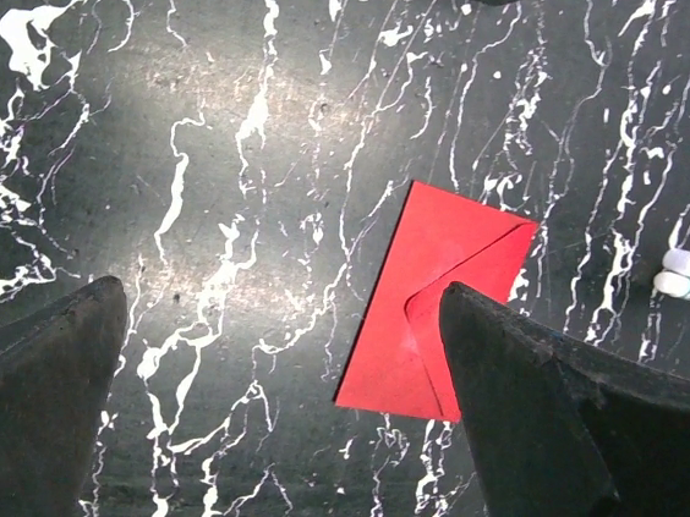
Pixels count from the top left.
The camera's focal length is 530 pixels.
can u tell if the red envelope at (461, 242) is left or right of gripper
Right
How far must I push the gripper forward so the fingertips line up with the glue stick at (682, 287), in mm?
About 155 millimeters
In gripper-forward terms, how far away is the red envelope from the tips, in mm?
About 147 millimeters
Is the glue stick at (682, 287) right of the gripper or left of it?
Right
